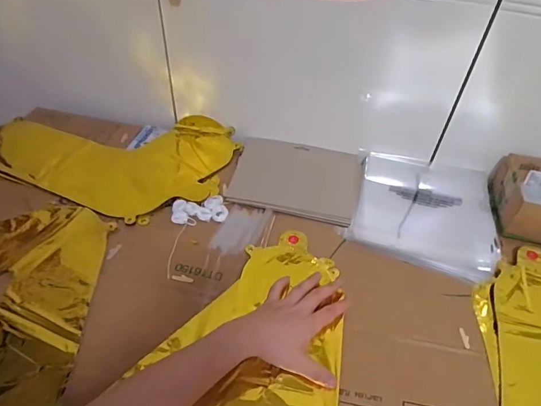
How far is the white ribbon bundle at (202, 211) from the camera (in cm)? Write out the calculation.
Endpoints: (171, 211), (227, 208)
Real size ≈ 8.4 cm
Size in pixels = sqrt((227 - 171)^2 + (211 - 208)^2) = 56 px
Focal length ≈ 410 px
Depth = focal length * real size / size in pixels = 410 * 8.4 / 56 = 61.5 cm
